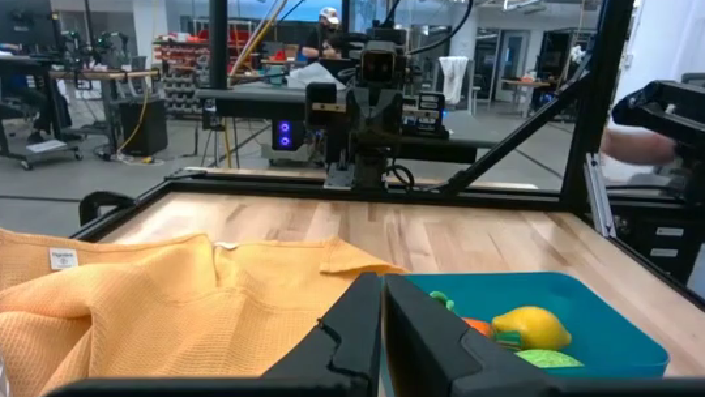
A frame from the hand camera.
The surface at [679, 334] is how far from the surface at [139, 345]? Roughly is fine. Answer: Approximately 50 centimeters.
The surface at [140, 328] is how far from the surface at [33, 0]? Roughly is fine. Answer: Approximately 476 centimeters.
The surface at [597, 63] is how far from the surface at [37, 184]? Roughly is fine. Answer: Approximately 345 centimeters.
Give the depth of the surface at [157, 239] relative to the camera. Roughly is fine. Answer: That's 59 centimeters.
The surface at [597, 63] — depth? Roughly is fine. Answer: 66 centimeters.
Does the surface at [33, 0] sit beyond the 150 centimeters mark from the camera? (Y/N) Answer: Y
